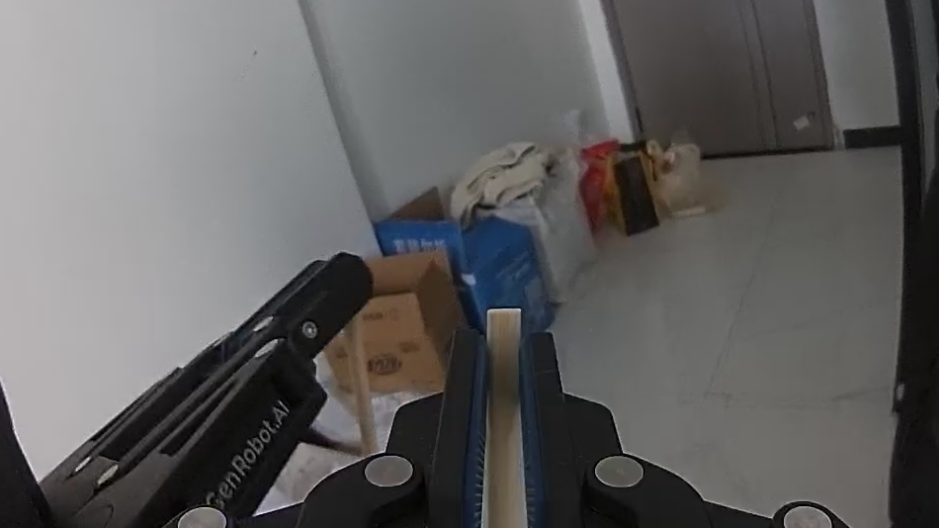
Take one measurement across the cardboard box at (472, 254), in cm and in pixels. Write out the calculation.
Physical size ~ 46.7 cm
Opposite edges: (409, 202), (552, 321)
Size in the image = sqrt((552 - 409)**2 + (321 - 202)**2) = 186 px
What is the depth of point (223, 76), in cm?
110.2
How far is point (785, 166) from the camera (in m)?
2.095
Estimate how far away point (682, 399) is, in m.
1.122
